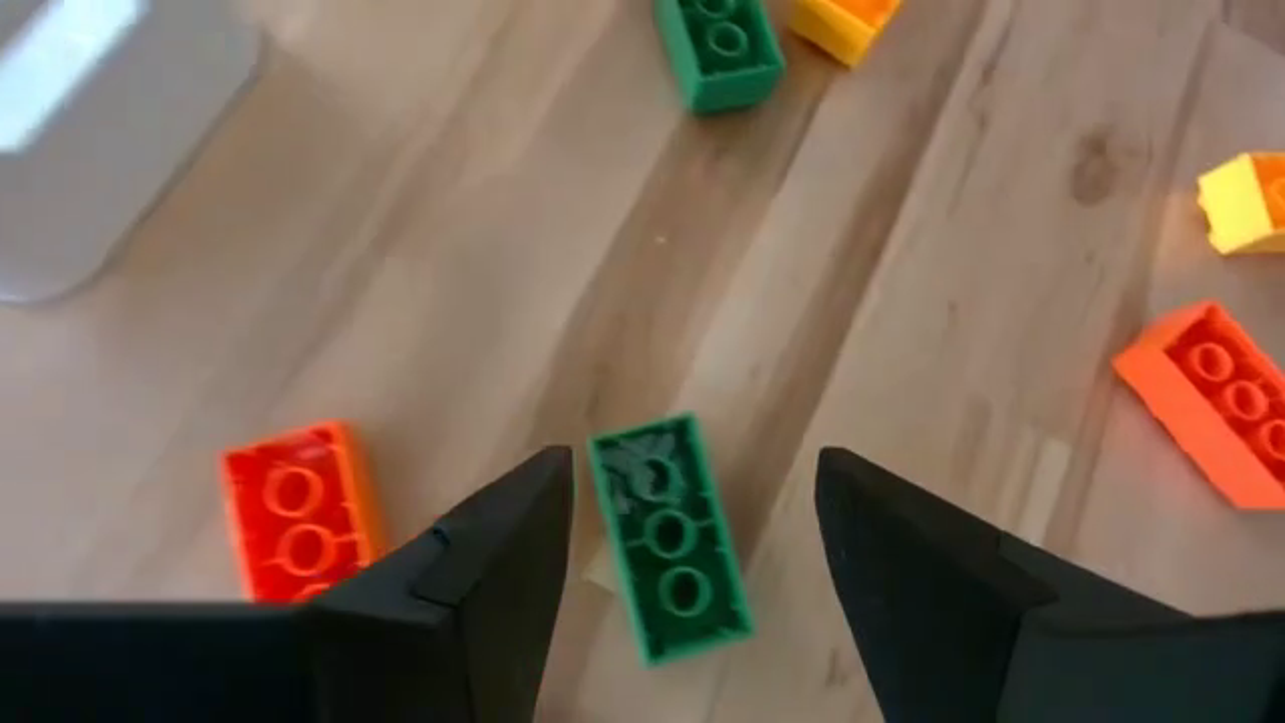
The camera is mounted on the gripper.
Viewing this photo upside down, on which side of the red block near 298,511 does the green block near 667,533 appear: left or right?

left

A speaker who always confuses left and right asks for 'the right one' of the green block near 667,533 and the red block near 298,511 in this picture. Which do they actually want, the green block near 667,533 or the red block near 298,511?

the red block

